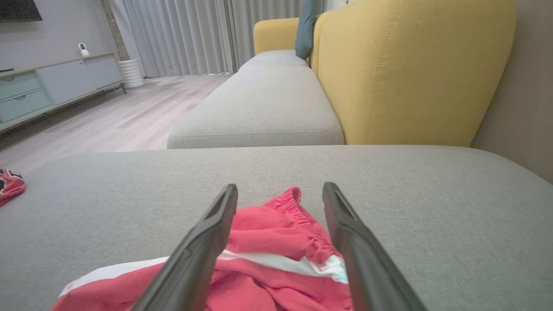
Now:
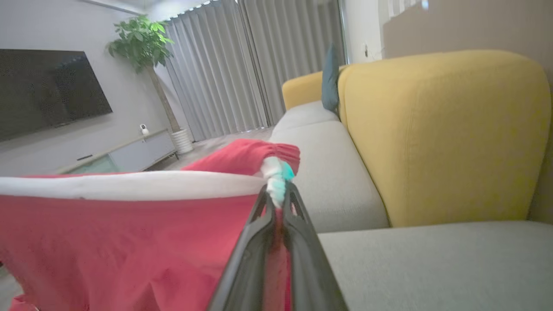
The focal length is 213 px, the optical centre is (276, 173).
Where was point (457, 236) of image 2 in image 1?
[410, 147]
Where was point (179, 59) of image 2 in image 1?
out of view
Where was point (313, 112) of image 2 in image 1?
[285, 57]
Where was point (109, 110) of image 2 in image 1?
[38, 18]
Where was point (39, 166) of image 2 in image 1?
out of view
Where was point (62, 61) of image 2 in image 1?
out of view
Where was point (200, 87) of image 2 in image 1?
[158, 11]
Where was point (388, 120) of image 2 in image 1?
[365, 35]
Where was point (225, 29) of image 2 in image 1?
out of view
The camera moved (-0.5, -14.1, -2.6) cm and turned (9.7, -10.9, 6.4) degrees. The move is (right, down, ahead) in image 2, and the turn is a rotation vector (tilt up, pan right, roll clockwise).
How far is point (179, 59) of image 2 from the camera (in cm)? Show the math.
In image 1: out of view, so can't triangulate
Estimated depth ≈ 367.0 cm
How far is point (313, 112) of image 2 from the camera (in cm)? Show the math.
In image 1: (285, 57)
Lens distortion: small
With the camera's turn undone = (285, 57) rotated by (-9.7, 10.9, -6.4) degrees = (314, 96)
Parallax in y = 96 - 112 = -16 px
Pixels from centre = 96 - 173 = -77 px
Depth = (focal length * move down - pixels from centre * move ahead) / parallax = (213 * (-14.1) - (-77) * (-2.6)) / (-16) = (-3003.3 - 200.2) / (-16) = -3203.5 / (-16) = 200.2 cm
